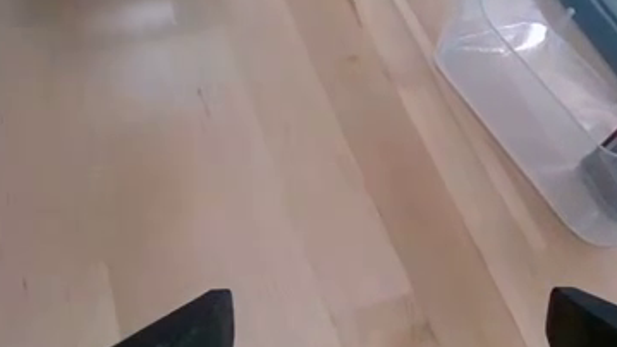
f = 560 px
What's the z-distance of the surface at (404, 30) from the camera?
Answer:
About 15.9 in from the camera.
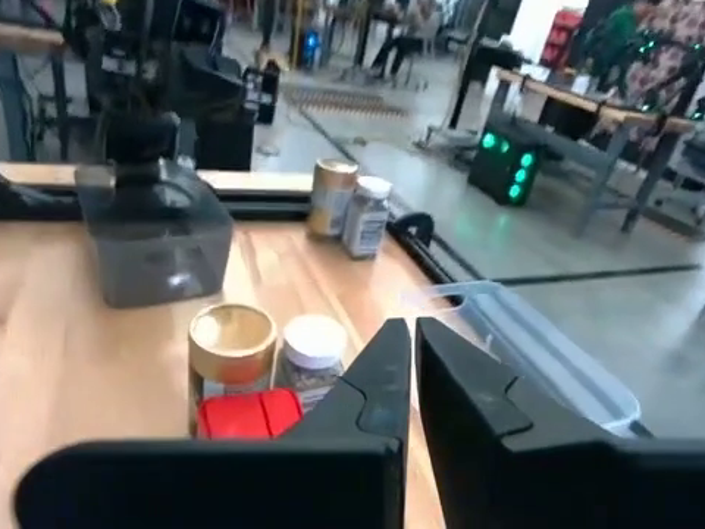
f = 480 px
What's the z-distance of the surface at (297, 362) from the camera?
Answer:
About 12.9 in from the camera.
